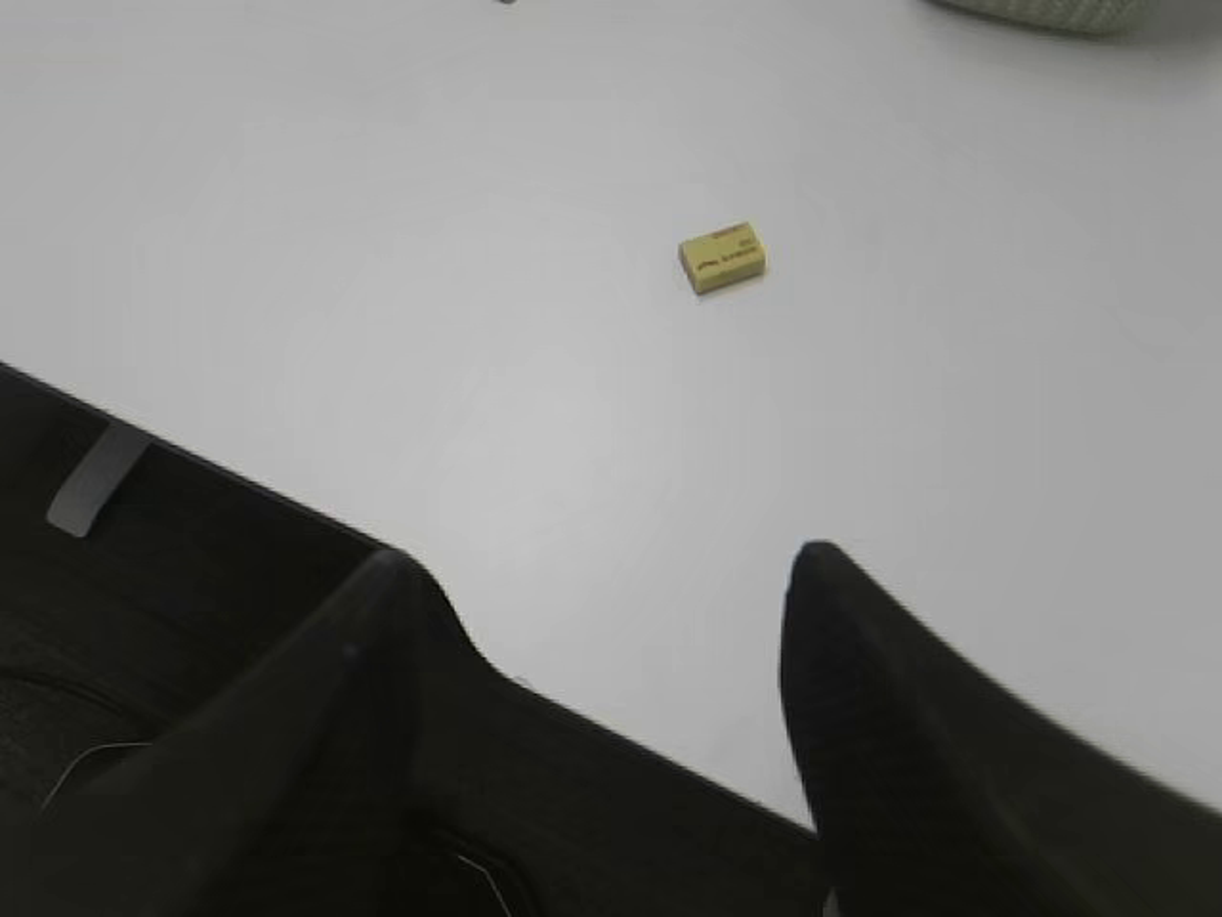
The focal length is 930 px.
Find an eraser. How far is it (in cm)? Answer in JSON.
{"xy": [728, 256], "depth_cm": 38.9}
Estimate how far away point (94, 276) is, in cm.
41.1
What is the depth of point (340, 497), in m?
0.360
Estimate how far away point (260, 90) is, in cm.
45.5
